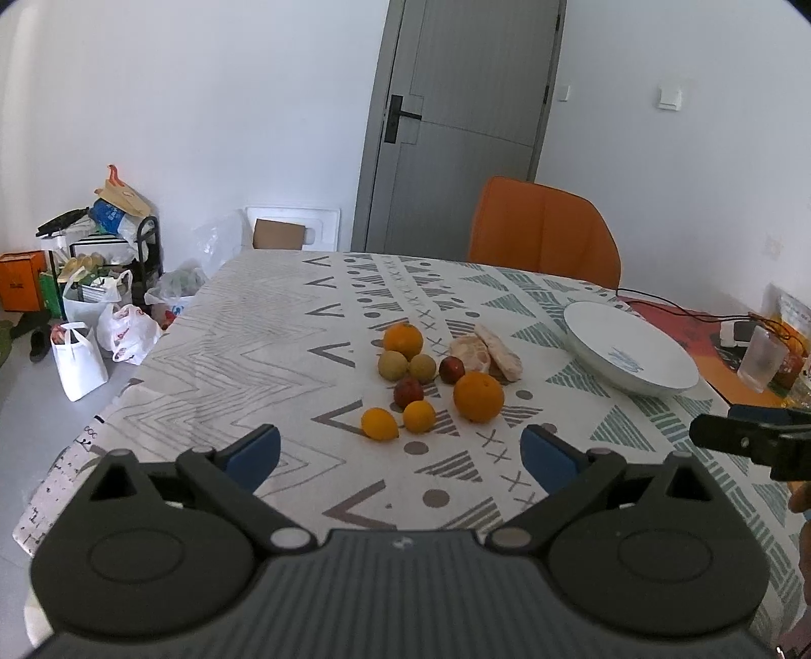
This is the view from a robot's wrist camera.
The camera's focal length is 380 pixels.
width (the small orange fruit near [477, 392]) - 4.3 cm.
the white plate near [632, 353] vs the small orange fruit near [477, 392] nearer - The small orange fruit.
